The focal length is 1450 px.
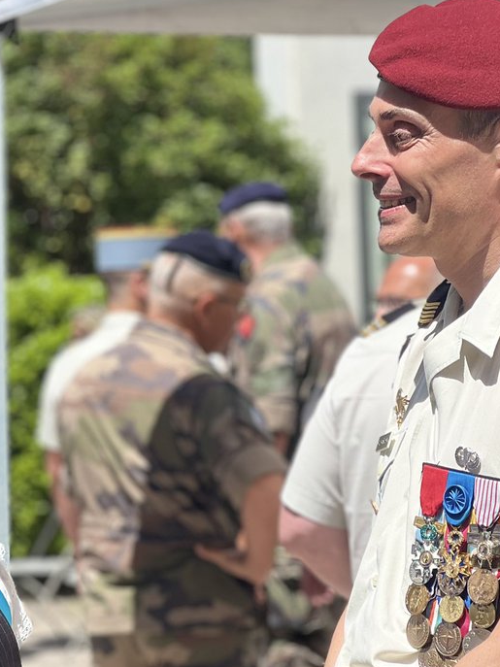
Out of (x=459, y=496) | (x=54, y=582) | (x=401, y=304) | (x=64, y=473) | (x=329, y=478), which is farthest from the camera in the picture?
(x=54, y=582)

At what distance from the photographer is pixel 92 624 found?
3.77m

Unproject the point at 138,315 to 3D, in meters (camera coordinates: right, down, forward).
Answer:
(-0.38, -0.06, 4.87)

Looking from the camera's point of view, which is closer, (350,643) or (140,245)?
(350,643)

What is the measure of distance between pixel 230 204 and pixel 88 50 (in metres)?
8.95

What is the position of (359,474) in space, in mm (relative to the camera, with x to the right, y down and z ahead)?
(221, 284, 2928)

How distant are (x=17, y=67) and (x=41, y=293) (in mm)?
5292

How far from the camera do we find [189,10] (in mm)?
3869

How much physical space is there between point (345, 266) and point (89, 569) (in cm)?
910

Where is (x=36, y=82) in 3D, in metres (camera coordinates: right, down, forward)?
(-2.14, -2.52, 14.53)

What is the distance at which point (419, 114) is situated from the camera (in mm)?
1856

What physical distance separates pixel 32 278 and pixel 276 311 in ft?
17.0

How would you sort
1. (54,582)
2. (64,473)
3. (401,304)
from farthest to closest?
1. (54,582)
2. (64,473)
3. (401,304)

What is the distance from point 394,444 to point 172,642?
185 cm

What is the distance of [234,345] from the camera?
18.2 feet

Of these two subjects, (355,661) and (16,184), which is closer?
(355,661)

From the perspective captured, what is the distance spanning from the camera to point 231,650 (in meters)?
3.71

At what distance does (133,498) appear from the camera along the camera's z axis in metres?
3.77

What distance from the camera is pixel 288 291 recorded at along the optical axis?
5.48m

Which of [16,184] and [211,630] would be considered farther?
[16,184]

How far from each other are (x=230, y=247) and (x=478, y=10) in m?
2.19

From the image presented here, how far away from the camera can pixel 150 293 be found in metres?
4.02

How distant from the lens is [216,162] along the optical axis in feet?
47.3
